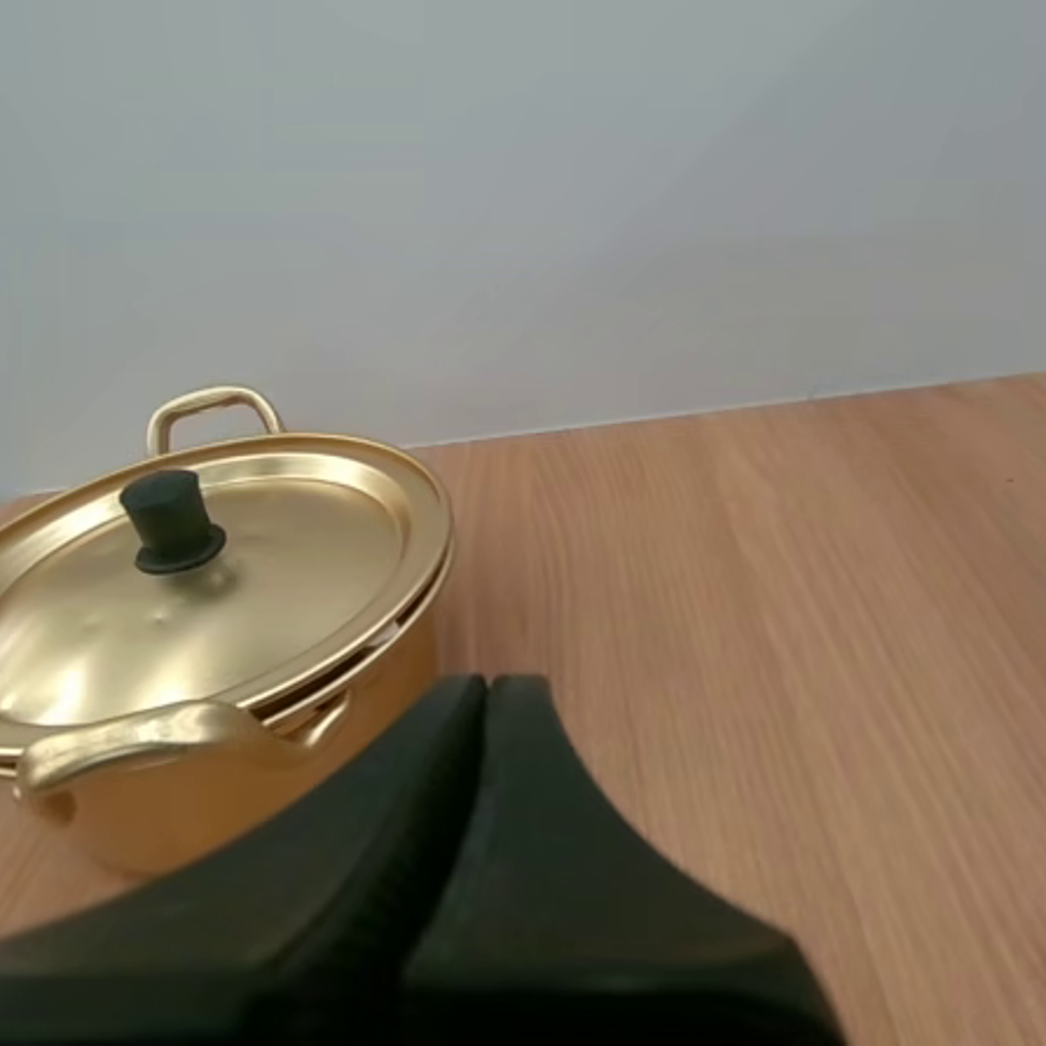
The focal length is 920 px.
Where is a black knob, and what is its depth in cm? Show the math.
Location: (164, 501)
Endpoints: (158, 471), (186, 570)
Size in pixels = √((186 - 158)² + (570 - 471)²) = 103 px
True size ≈ 3.2 cm
Distance = focal length · true size / size in pixels = 920 · 3.2 / 103 = 28.6 cm
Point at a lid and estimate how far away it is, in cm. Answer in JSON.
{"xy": [223, 572], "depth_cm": 27.9}
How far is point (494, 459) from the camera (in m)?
0.485
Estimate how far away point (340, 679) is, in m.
0.239
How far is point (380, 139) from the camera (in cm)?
42.1
